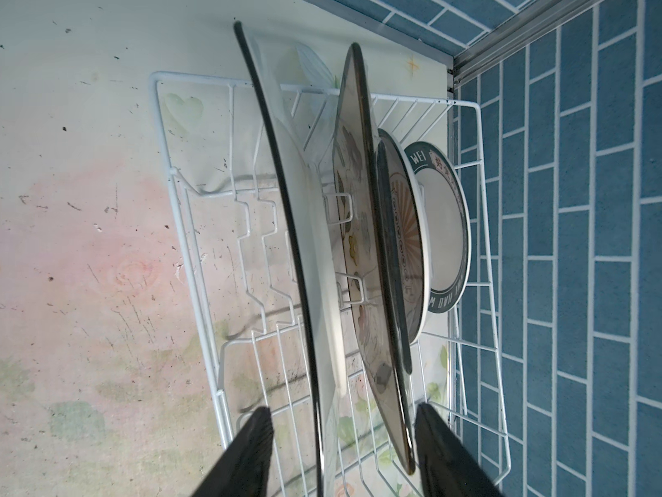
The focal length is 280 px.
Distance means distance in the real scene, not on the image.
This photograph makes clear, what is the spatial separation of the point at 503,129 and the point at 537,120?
0.175ft

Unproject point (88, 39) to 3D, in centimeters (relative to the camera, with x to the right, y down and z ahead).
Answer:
(-21.3, -17.2, 26.1)

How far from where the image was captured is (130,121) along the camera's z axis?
274 millimetres

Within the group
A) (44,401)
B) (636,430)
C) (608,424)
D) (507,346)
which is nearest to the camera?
(44,401)

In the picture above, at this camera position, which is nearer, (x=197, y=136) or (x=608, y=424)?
(x=197, y=136)

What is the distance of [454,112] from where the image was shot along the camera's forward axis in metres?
0.548

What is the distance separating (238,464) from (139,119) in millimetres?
309

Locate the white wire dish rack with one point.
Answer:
(159, 129)

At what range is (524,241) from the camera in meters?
0.433

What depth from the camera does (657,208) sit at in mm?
307

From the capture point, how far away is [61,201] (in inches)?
9.82

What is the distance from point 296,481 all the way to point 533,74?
63.6 centimetres

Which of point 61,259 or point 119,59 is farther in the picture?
point 119,59

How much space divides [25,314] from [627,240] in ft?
2.040

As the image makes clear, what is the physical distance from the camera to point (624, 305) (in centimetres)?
32.8

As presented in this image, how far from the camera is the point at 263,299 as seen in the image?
0.329 meters

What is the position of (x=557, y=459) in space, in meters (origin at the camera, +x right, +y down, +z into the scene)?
(0.331, 0.289, 0.385)

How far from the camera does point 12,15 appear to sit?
0.240 meters
